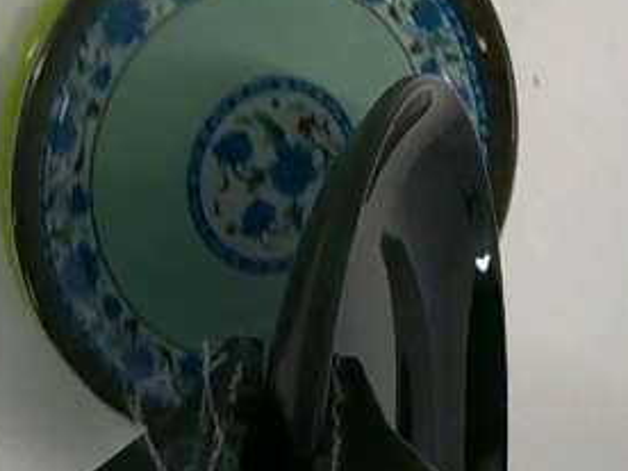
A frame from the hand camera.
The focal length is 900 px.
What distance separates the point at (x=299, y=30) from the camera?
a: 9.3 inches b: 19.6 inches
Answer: a: 9.3 inches
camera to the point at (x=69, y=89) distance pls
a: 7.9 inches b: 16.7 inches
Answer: a: 7.9 inches
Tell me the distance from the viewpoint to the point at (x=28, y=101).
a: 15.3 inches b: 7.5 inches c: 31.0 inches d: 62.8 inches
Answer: b: 7.5 inches
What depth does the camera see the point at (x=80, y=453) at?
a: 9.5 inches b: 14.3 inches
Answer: a: 9.5 inches
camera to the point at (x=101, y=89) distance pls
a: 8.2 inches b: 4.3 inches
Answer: a: 8.2 inches
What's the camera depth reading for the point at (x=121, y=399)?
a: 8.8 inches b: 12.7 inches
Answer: a: 8.8 inches
